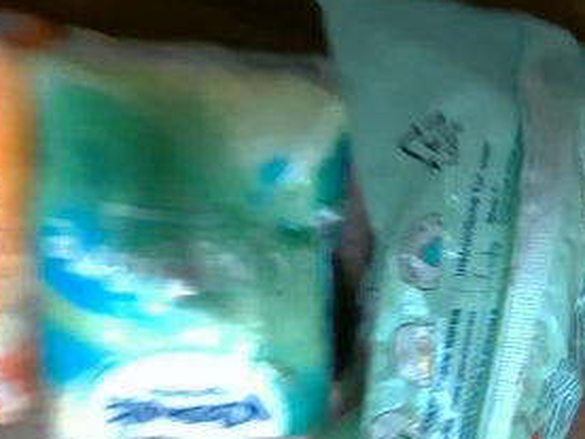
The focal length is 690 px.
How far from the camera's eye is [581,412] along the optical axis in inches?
6.70

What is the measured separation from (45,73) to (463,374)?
8.4 centimetres

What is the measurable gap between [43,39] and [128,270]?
0.129 feet

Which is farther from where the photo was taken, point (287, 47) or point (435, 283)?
point (287, 47)

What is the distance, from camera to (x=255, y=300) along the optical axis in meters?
0.119

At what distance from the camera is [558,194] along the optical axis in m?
0.116

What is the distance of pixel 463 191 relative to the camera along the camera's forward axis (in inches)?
4.37

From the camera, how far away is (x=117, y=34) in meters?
0.137

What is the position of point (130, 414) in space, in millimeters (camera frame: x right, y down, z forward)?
(-29, 36, 129)

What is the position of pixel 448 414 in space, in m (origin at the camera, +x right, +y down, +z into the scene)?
(0.028, 0.035, 0.120)

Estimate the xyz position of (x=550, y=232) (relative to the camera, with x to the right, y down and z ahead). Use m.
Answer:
(0.046, 0.002, 0.117)

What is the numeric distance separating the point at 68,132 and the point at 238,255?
3.2cm

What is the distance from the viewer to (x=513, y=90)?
0.112 meters

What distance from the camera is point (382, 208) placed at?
0.110m

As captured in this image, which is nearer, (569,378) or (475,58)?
(475,58)

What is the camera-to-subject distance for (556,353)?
0.127 m

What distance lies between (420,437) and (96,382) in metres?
0.058

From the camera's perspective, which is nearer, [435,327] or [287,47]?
[435,327]

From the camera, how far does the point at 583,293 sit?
0.429 feet

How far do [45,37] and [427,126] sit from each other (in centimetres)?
6.4

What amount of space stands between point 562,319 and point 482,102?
0.150ft
